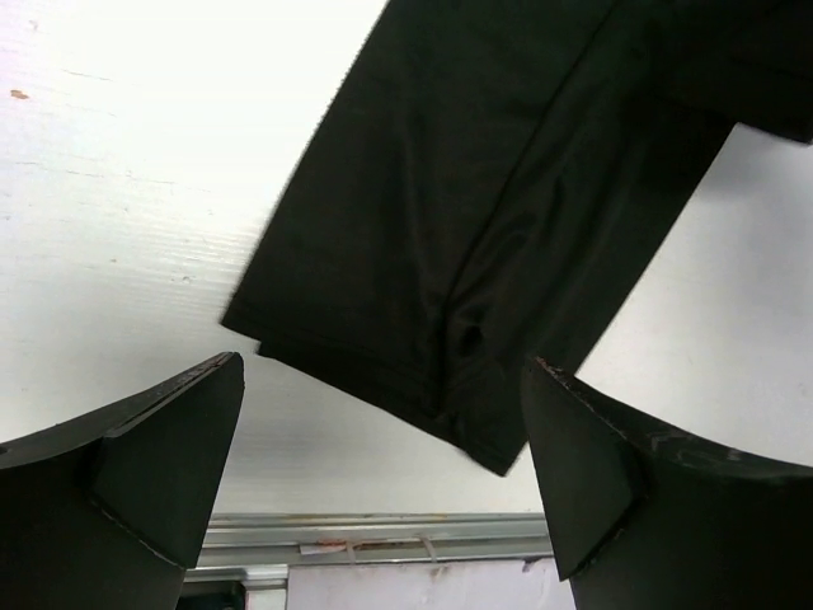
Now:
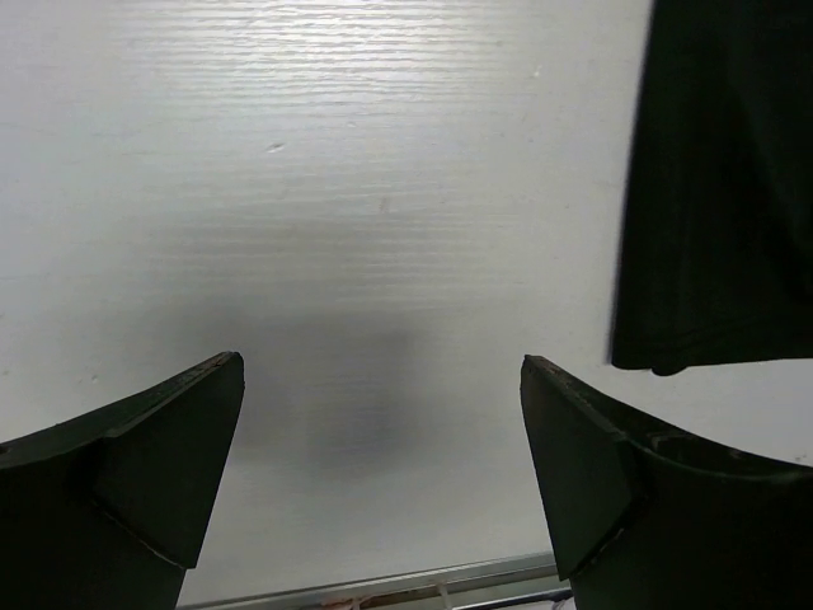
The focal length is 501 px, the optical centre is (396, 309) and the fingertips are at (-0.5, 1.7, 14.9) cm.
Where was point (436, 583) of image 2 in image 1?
[421, 538]
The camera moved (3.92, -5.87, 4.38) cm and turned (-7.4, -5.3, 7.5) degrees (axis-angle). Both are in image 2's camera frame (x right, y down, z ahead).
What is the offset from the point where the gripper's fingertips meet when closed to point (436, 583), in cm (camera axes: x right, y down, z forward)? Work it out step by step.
Match in image 1: (421, 538)
Lens distortion: small
Corrected for the turn = (421, 538) rotated by (7.4, 5.3, -7.5) degrees = (490, 458)
Parallax in y = 458 - 583 = -125 px
Pixels from centre = 458 - 309 = 149 px
Depth = (focal length * move down - pixels from centre * move ahead) / parallax = (501 * (-5.87) - 149 * 4.38) / (-125) = (-2940.87 - 652.62) / (-125) = -3593.49 / (-125) = 28.7 cm
Right of the camera: about 2.3 cm
Down from the camera: about 15.9 cm
Offset = (right, down, depth) - fingertips = (2.3, 15.9, 28.7) - (-0.5, 1.7, 14.9) = (2.8, 14.2, 13.8) cm
Between the fingers? no
